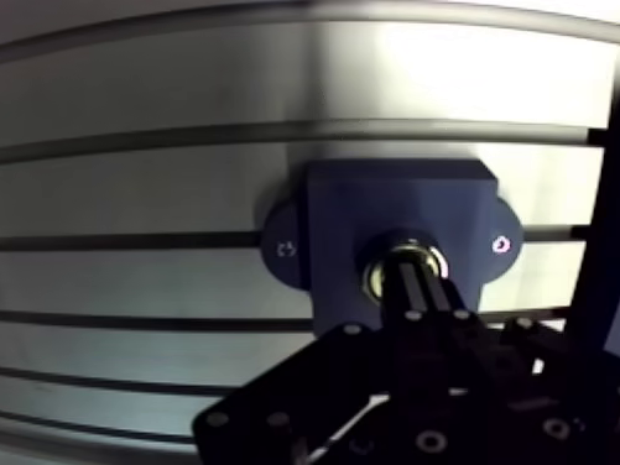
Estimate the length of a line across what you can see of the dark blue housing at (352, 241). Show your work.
Actual size ≈ 11.6 cm
Opposite edges: (261, 254), (517, 220)
Size in the image = sqrt((517 - 261)^2 + (254 - 220)^2) = 258 px
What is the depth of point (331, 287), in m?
0.197
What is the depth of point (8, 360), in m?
0.257
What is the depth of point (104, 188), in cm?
20.2
